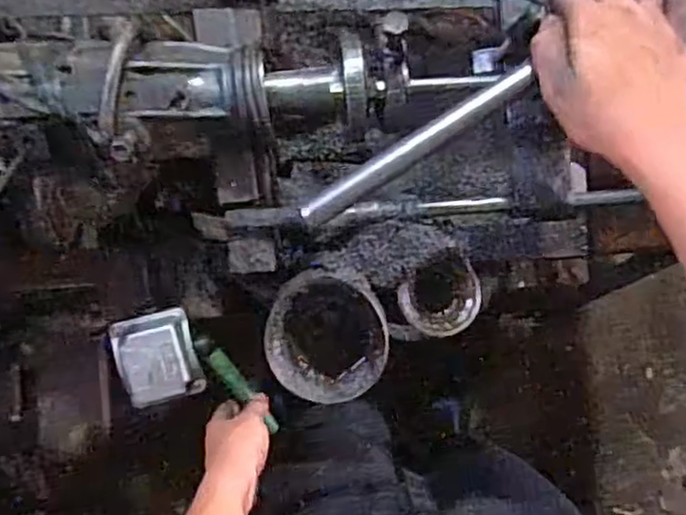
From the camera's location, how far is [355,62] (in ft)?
1.82

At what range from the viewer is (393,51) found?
55.9 cm

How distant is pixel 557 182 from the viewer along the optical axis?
23.97 inches

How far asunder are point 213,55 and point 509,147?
0.27 metres

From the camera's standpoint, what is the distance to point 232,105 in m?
0.57

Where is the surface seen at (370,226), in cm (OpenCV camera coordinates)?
(2.9, -2.9, 63.5)

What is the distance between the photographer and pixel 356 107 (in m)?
0.56

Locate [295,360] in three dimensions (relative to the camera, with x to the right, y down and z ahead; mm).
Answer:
(-42, 100, 681)

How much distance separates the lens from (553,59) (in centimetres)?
41.2

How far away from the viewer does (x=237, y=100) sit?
1.853 feet

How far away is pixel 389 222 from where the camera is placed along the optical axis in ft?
2.07

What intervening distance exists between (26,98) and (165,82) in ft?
0.33

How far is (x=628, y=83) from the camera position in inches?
15.73

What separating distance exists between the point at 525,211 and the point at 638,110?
0.23 m

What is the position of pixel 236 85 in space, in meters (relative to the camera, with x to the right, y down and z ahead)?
(-0.081, -0.138, 0.564)

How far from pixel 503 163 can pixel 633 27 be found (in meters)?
0.21
